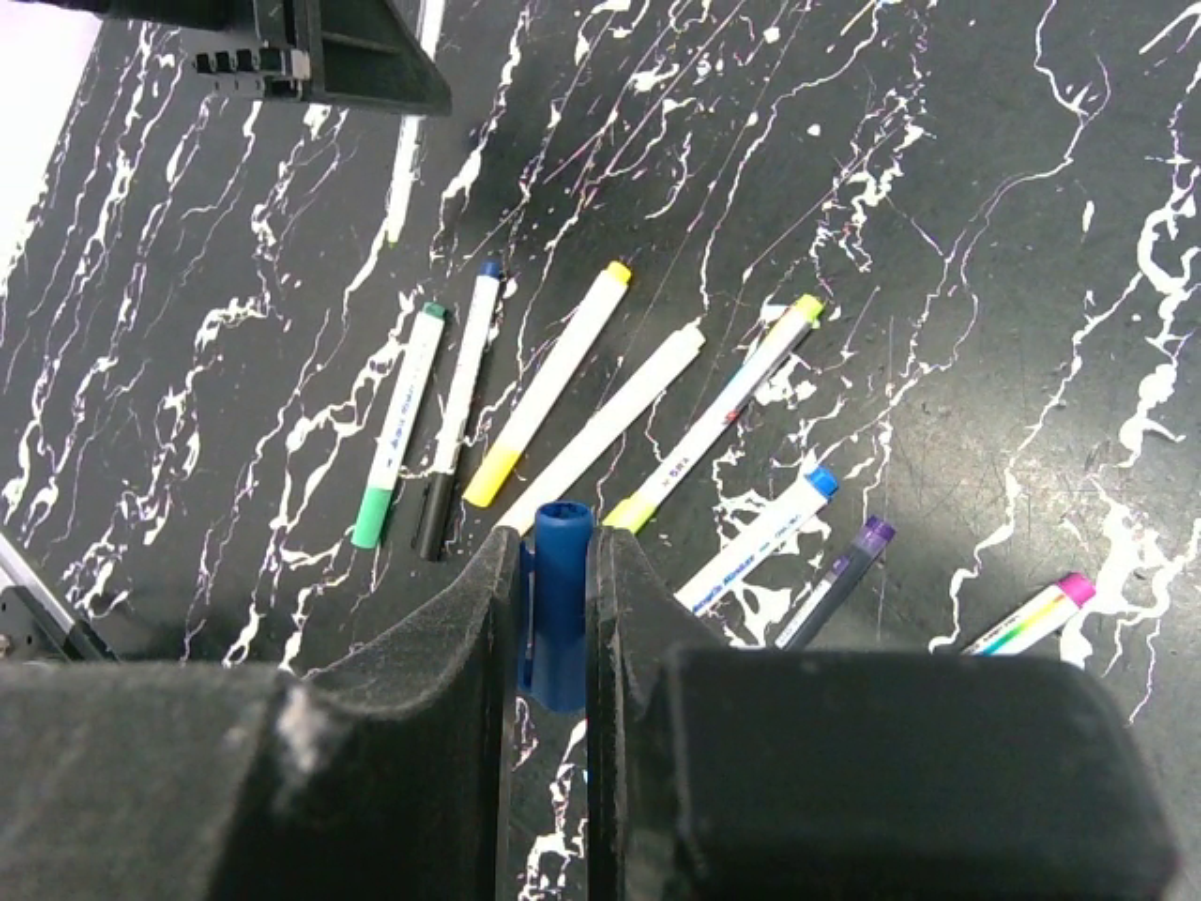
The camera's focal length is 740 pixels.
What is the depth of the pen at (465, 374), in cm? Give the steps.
Real size ≈ 13.9 cm
Edges: (425, 557), (491, 262)
Size in the image = √((491 − 425)² + (557 − 262)²) = 302 px
Depth = focal length × real size ÷ size in the image = 740 × 13.9 ÷ 302 = 34.1 cm
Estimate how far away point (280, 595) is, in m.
0.388
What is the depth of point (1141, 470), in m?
0.229
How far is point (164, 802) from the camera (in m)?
0.030
